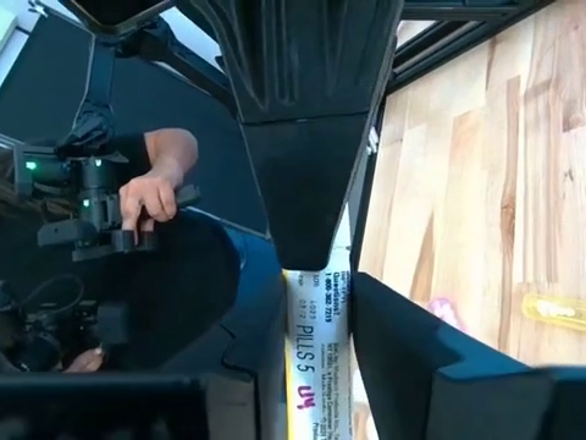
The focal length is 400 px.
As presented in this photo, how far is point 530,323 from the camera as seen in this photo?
35.6 cm

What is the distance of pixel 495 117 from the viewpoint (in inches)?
18.50

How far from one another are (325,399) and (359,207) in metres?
0.544

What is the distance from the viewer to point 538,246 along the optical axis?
0.374 metres

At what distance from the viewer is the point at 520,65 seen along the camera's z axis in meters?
0.464

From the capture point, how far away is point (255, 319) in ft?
0.248

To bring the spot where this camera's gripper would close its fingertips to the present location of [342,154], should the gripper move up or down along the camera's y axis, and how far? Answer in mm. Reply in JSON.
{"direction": "up", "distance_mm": 31}

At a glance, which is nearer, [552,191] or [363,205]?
[552,191]

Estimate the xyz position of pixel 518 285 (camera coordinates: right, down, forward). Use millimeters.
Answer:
(213, 62, 377)

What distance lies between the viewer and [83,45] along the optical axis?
74.35 inches

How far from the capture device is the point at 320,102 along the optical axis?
7.5 centimetres

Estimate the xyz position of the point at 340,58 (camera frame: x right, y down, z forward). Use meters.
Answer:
(0.009, -0.030, 0.073)

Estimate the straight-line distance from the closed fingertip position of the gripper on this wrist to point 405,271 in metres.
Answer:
0.415

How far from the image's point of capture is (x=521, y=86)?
1.486ft

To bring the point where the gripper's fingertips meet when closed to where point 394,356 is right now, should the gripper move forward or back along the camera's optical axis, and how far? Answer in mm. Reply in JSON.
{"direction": "back", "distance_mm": 37}

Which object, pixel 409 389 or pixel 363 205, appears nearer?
pixel 409 389

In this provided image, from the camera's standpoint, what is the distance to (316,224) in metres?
0.084

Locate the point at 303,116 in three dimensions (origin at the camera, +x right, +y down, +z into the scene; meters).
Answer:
(0.002, -0.020, 0.077)

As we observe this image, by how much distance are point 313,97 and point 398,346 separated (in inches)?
1.91

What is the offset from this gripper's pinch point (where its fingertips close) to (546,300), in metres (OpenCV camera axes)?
(0.215, 0.052, 0.242)

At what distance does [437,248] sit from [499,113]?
0.571 feet

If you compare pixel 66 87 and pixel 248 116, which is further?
pixel 66 87

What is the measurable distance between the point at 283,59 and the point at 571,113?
431 millimetres

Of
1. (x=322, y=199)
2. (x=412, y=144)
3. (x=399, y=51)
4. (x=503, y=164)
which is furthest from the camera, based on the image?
(x=399, y=51)

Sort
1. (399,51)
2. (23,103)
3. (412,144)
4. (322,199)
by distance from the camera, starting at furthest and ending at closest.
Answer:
(23,103) > (399,51) > (412,144) > (322,199)

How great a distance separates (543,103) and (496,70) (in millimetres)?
93
